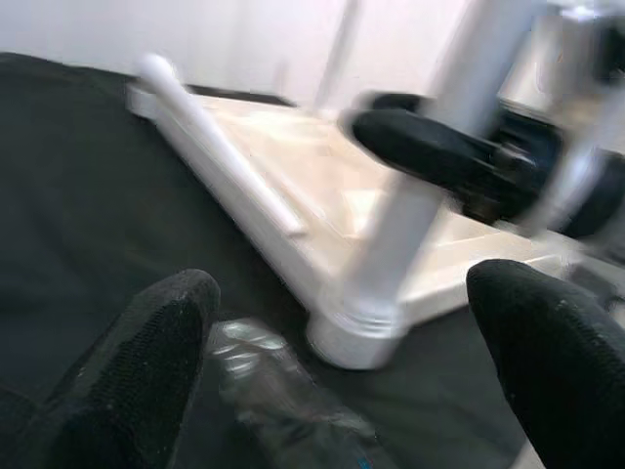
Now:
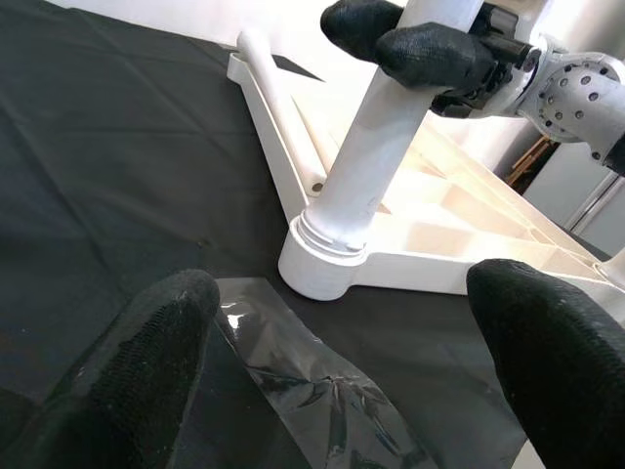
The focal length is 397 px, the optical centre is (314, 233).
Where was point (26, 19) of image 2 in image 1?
[37, 65]
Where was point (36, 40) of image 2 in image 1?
[46, 86]
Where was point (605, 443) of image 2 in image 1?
on the gripper
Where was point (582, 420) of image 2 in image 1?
on the gripper
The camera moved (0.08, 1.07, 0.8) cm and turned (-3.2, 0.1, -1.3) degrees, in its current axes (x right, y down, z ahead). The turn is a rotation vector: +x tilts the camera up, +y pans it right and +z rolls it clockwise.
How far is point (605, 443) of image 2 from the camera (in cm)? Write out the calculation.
In image 1: it moves with the camera, so can't triangulate
Depth by eye ≈ 5.9 cm
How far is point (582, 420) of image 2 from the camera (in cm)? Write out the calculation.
In image 1: it moves with the camera, so can't triangulate
Depth by eye ≈ 6.2 cm
